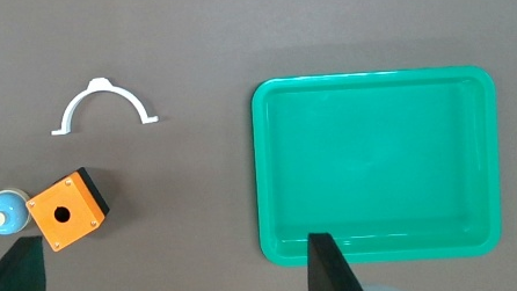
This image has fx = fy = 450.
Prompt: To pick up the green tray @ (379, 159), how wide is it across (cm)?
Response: About 32.6 centimeters

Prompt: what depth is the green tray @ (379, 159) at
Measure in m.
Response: About 0.638 meters

